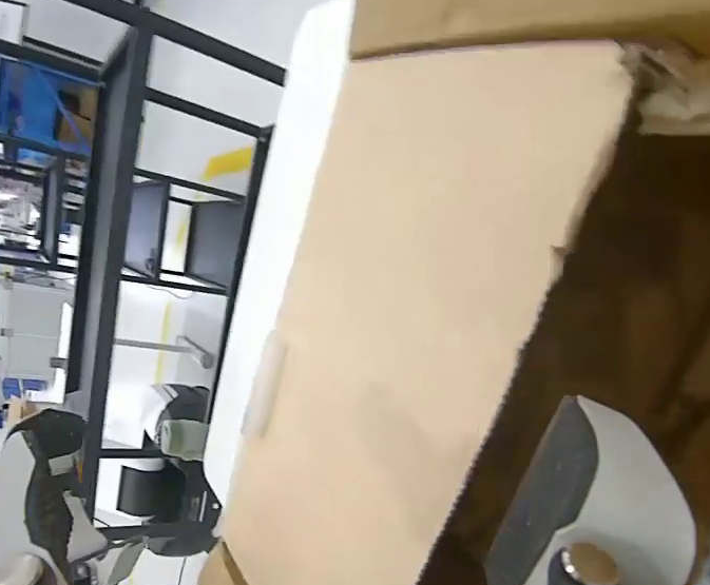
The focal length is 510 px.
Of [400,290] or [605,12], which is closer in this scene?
[605,12]

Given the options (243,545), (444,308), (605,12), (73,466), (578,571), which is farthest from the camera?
(73,466)

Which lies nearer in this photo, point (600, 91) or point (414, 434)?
point (600, 91)

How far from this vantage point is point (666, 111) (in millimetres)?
119

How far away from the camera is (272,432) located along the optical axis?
22.6 centimetres

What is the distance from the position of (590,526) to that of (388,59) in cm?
16.6

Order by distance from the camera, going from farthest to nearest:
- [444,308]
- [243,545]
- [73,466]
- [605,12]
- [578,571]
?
[73,466] > [243,545] > [444,308] > [605,12] > [578,571]

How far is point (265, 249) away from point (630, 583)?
600 millimetres

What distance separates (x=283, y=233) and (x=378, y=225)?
43.4 cm

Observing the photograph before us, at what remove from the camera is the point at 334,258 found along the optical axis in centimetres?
20.4

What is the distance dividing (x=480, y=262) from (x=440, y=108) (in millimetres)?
52

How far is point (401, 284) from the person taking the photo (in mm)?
174

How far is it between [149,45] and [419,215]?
0.70m

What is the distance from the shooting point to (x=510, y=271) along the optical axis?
141 mm

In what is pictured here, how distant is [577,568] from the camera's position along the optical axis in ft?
0.22

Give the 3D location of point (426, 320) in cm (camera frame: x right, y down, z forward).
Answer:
(2.1, 1.1, 16.3)

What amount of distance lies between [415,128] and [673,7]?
0.261ft

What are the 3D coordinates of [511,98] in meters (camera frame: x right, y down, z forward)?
(0.040, -0.050, 0.147)

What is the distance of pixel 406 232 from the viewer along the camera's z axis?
0.572 ft

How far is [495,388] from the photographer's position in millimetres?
140

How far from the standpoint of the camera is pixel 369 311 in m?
0.18

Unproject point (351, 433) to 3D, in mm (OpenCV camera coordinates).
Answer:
(-2, 55, 183)

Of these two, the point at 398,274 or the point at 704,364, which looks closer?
the point at 398,274
